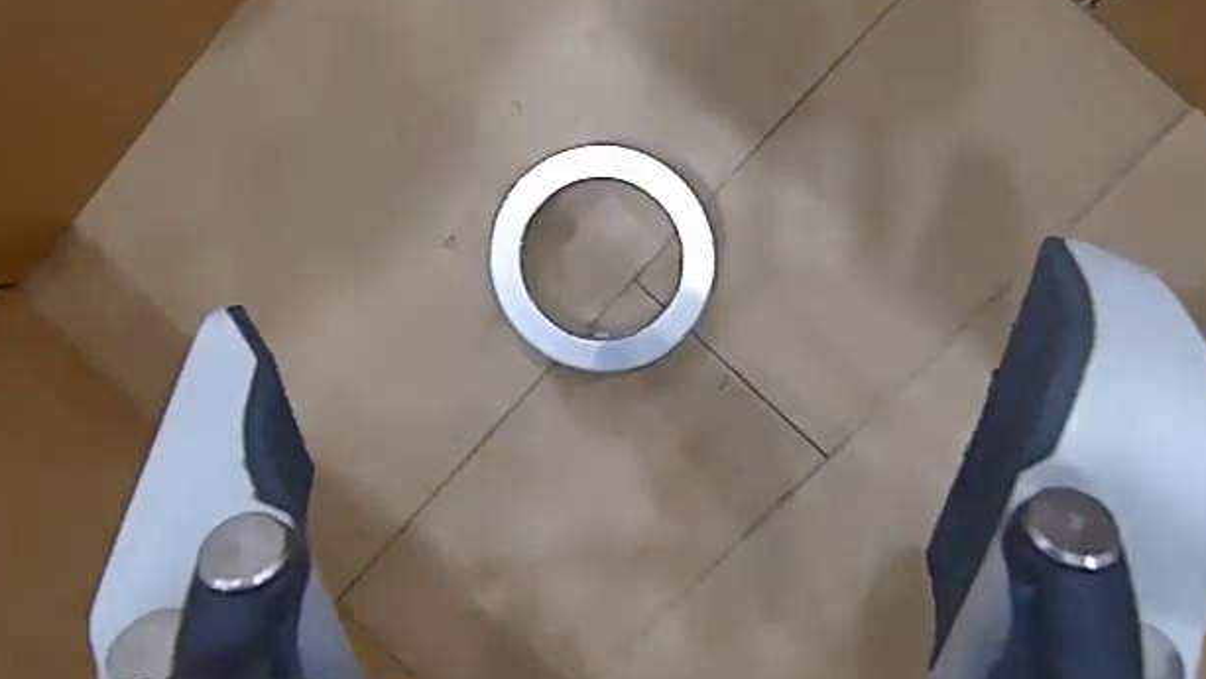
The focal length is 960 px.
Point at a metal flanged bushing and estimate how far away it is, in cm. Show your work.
Location: (583, 166)
Edges: (603, 144), (603, 372)
Apparent size = 372 - 144 = 228 px
Physical size ~ 5.1 cm
Depth = focal length * physical size / apparent size = 960 * 5.1 / 228 = 21.5 cm
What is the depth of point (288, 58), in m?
0.225
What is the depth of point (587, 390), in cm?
22.4
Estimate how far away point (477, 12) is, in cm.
21.9
